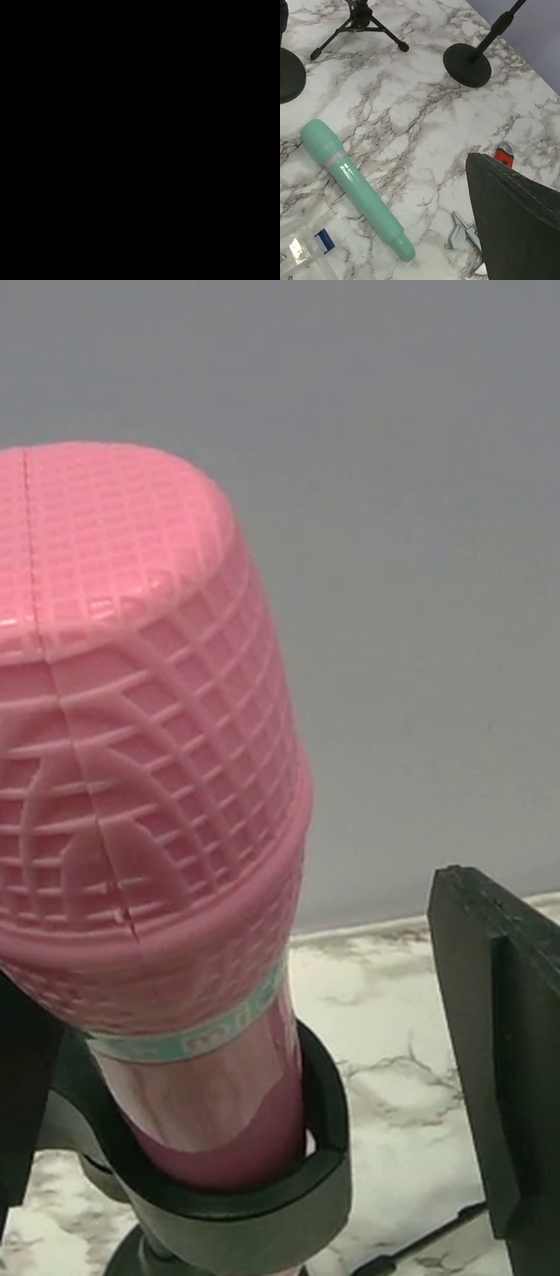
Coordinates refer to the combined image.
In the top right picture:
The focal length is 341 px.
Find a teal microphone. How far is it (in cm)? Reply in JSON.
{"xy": [356, 190], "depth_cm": 46.5}
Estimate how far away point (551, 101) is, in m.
0.762
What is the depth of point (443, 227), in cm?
51.5
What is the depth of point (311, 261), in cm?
42.8
